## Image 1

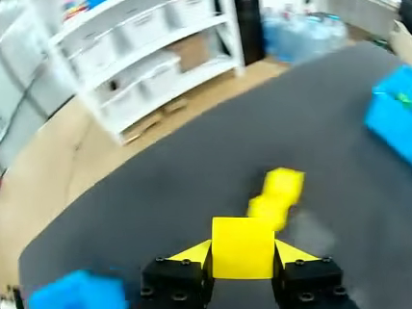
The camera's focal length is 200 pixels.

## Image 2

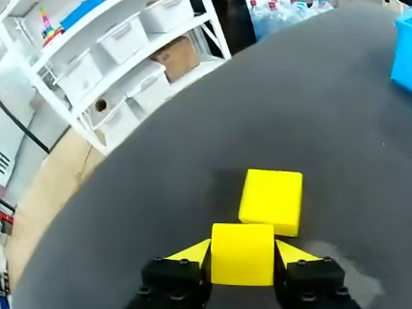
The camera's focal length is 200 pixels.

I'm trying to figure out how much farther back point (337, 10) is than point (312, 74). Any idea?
93 mm
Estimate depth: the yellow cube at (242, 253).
85 mm
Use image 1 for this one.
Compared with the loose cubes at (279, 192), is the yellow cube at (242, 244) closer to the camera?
yes
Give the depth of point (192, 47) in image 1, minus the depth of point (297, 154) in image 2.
1281 mm
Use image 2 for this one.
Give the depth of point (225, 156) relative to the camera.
166 mm
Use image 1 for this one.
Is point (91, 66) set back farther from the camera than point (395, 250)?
yes
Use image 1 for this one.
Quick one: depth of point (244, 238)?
97 mm
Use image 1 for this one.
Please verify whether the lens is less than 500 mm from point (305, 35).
no
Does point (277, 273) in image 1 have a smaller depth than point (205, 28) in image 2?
yes
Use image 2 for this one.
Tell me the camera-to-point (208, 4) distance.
1079 mm
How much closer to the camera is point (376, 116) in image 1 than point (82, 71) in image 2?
772 mm
